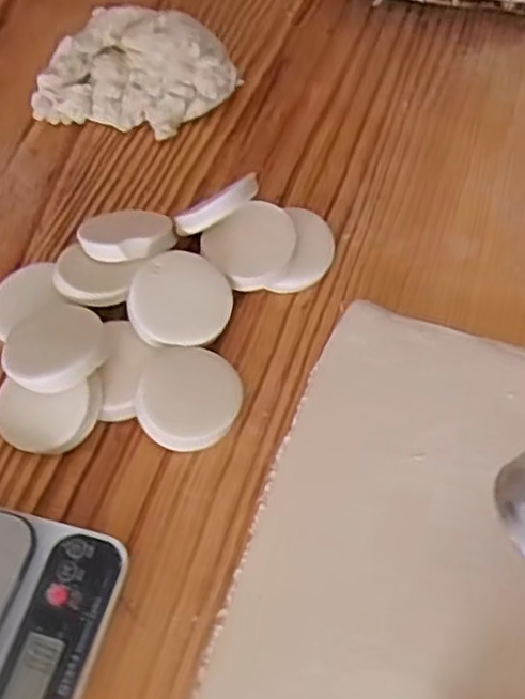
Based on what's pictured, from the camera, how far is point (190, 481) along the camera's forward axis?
1.748ft

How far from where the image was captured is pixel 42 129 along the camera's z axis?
68.0 centimetres

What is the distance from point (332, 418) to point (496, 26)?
0.427 metres

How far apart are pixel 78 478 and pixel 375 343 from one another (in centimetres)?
23.2

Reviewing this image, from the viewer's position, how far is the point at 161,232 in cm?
61.4

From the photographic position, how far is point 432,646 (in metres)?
0.452

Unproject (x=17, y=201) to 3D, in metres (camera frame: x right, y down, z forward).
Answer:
(-0.200, -0.121, 0.648)

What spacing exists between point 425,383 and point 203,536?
0.190m

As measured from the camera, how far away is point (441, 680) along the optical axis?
0.444 meters

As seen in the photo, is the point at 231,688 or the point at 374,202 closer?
the point at 231,688

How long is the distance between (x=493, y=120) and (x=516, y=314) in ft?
0.641

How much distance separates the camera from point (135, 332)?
567mm

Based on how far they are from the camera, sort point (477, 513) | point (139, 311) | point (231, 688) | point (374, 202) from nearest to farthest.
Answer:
point (231, 688)
point (477, 513)
point (139, 311)
point (374, 202)

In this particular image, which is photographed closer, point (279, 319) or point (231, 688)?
point (231, 688)

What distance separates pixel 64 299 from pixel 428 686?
362 millimetres

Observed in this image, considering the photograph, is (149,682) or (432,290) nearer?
(149,682)

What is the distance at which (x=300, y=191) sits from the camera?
25.90 inches

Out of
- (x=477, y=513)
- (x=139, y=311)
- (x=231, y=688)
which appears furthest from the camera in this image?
(x=139, y=311)

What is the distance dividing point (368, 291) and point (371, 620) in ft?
0.846

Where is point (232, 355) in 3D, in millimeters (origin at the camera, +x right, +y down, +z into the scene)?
(-22, 5, 580)

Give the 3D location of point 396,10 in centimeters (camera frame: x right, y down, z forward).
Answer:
(12.8, -32.2, 74.0)

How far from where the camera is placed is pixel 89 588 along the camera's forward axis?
477 millimetres

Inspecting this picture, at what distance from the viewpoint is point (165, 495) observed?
20.74 inches
